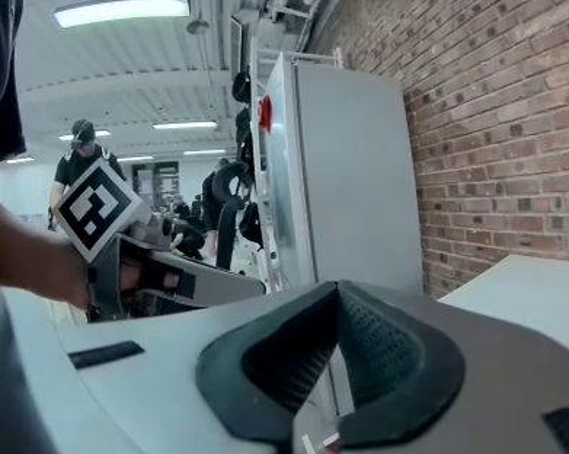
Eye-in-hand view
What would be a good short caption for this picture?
Gripper's view of a busy workshop

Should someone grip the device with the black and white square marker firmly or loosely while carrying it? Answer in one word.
Firmly

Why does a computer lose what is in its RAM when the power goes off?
Ordinary RAM is volatile, so it needs constant power to hold its data.

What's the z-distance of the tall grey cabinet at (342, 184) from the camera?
0.737 m

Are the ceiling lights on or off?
They are on

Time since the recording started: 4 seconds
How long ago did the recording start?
The recording started 4 seconds ago.

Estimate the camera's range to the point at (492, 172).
0.508 m

